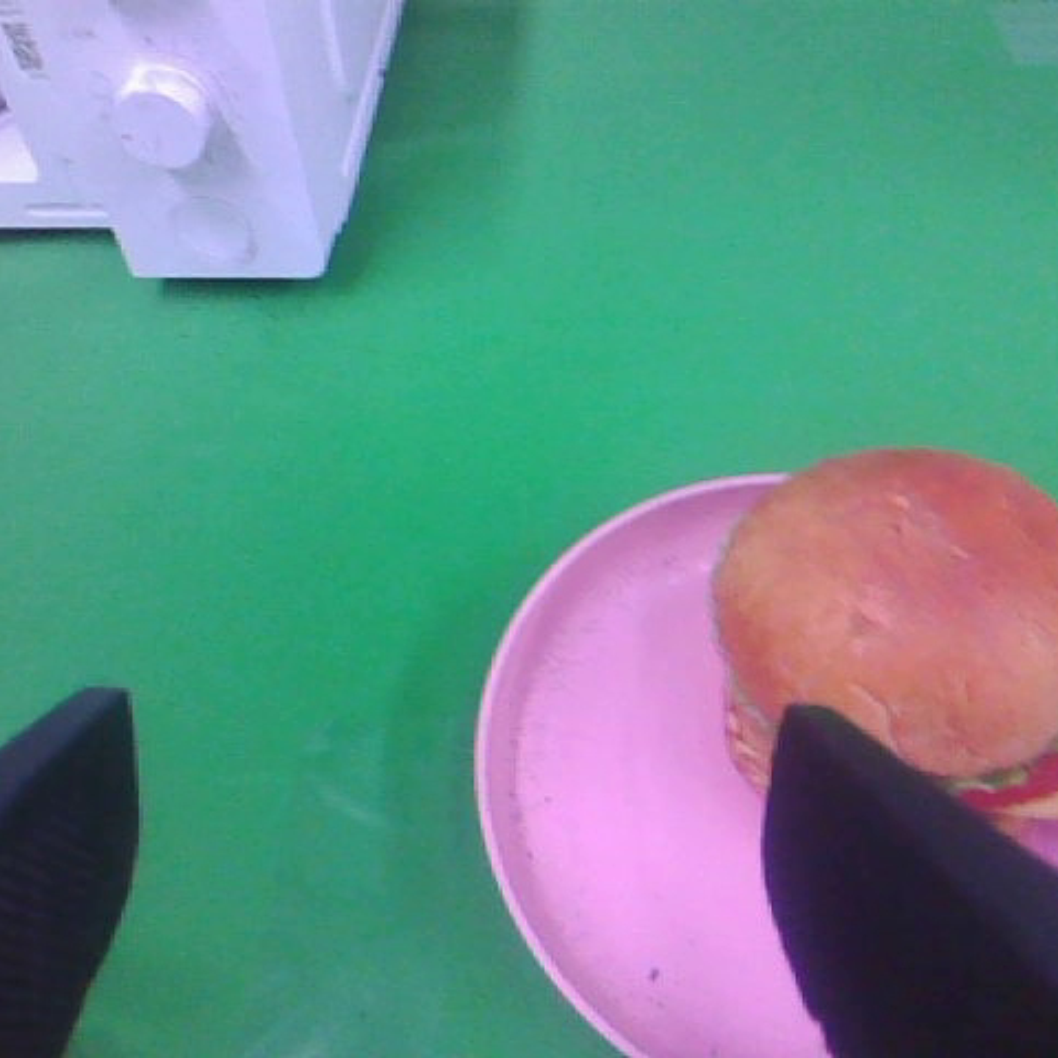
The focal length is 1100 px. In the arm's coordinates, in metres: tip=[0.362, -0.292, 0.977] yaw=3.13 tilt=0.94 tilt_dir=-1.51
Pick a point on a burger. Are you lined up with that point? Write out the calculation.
Burger: at (904, 589)
Spot straight below the gripper: (518, 1040)
Offset right in the picture ~ 0.101 m
Offset up in the picture ~ 0.086 m
Picture right, in the arm's axes = (cos(yaw), sin(yaw)) = (cos(3.13), sin(3.13)) = (-1.000, 0.012)
Picture up, in the arm's axes = (-sin(yaw), cos(yaw)) = (-0.012, -1.000)
Move = offset right * picture right + offset up * picture up = 0.101 * (-1.000, 0.012) + 0.086 * (-0.012, -1.000) = (-0.102, -0.085) m
Goal = tip + move = (0.362, -0.292) + (-0.102, -0.085) = (0.260, -0.377) m
Length of the move = sqrt((-0.102)**2 + (-0.085)**2) = 0.133 m
Lined up (within 0.02 m)? 0.133 >= 0.02, so no
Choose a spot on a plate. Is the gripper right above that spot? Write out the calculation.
Plate: at (620, 816)
Spot straight below the gripper: (518, 1040)
Offset right in the picture ~ 0.034 m
Offset up in the picture ~ 0.060 m
Picture right, in the arm's axes = (cos(yaw), sin(yaw)) = (cos(3.13), sin(3.13)) = (-1.000, 0.012)
Picture up, in the arm's axes = (-sin(yaw), cos(yaw)) = (-0.012, -1.000)
Move = offset right * picture right + offset up * picture up = 0.034 * (-1.000, 0.012) + 0.060 * (-0.012, -1.000) = (-0.035, -0.060) m
Goal = tip + move = (0.362, -0.292) + (-0.035, -0.060) = (0.327, -0.352) m
Length of the move = sqrt((-0.035)**2 + (-0.060)**2) = 0.069 m
Lined up (within 0.02 m)? 0.069 >= 0.02, so no
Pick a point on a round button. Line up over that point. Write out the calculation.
Round button: at (164, 115)
Spot straight below the gripper: (518, 1040)
Offset right in the picture ~ -0.121 m
Offset up in the picture ~ 0.313 m
Picture right, in the arm's axes = (cos(yaw), sin(yaw)) = (cos(3.13), sin(3.13)) = (-1.000, 0.012)
Picture up, in the arm's axes = (-sin(yaw), cos(yaw)) = (-0.012, -1.000)
Move = offset right * picture right + offset up * picture up = -0.121 * (-1.000, 0.012) + 0.313 * (-0.012, -1.000) = (0.117, -0.314) m
Goal = tip + move = (0.362, -0.292) + (0.117, -0.314) = (0.479, -0.606) m
Length of the move = sqrt(0.117**2 + (-0.314)**2) = 0.335 m
Lined up already (within 0.02 m)? 0.335 >= 0.02, so no
